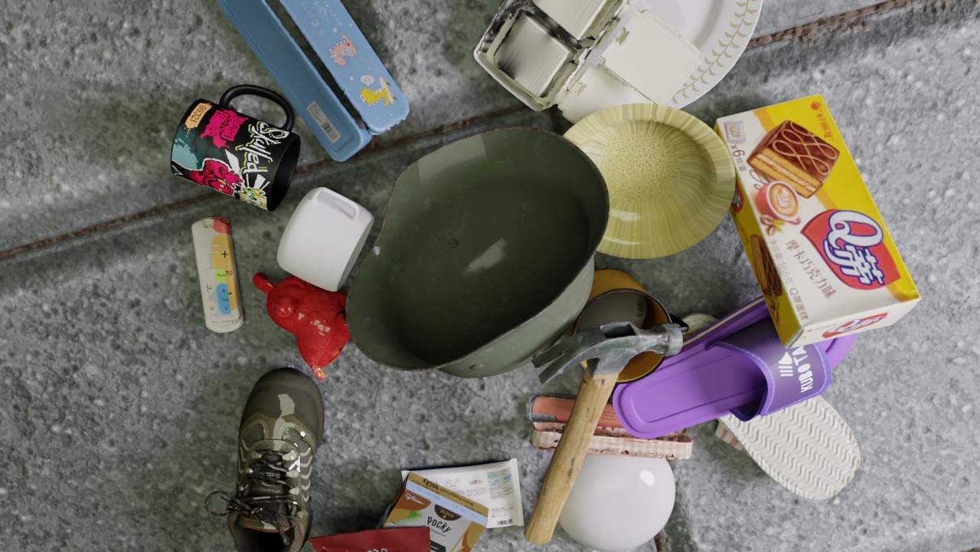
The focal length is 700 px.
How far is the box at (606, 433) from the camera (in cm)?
79.3
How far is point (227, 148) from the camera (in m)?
0.664
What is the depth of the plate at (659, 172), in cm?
71.3
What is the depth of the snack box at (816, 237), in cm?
67.5
